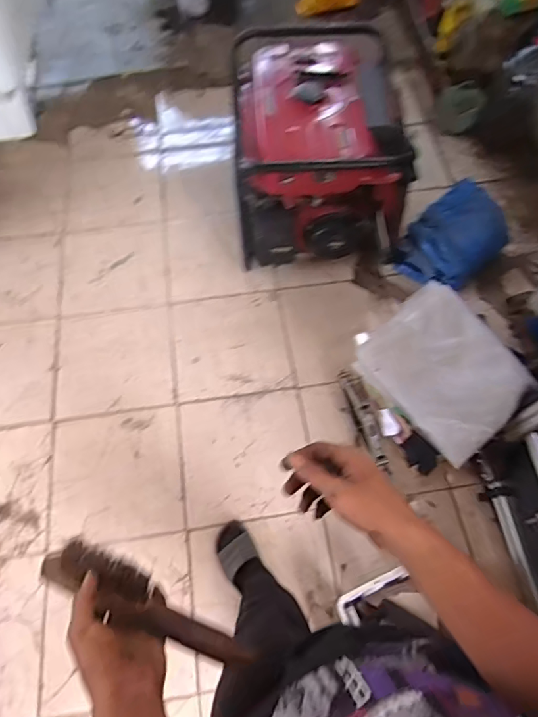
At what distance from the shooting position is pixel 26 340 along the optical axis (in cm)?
168.7

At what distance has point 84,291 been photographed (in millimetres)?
1752

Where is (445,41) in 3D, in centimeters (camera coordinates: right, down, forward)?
(76.7, -137.8, 209.7)

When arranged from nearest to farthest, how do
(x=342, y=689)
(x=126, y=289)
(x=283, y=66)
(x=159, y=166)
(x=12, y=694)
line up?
(x=342, y=689), (x=12, y=694), (x=283, y=66), (x=126, y=289), (x=159, y=166)

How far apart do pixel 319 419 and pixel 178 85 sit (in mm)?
1601

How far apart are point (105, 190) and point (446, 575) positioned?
78.24 inches

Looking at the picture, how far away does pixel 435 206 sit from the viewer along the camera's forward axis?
68.47 inches

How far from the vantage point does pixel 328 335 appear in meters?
1.74

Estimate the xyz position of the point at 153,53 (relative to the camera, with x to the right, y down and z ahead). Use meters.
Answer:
(-0.534, -1.411, 2.235)

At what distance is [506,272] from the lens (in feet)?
5.92

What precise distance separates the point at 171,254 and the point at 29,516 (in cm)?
101.5

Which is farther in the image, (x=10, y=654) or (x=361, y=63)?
(x=361, y=63)

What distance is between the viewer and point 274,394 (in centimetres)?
164.3

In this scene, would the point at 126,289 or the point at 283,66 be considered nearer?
the point at 283,66

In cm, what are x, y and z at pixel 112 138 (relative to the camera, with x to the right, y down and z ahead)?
(-66.1, -93.0, 204.2)

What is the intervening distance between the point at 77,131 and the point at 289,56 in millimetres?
1006

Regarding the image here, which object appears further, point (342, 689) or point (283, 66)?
point (283, 66)

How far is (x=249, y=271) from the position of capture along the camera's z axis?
1787mm

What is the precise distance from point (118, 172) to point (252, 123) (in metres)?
0.78

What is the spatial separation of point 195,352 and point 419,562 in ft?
4.38

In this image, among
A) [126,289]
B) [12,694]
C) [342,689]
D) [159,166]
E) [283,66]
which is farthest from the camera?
[159,166]

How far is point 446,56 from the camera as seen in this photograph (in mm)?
2129

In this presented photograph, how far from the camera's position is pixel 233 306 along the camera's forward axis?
69.23 inches
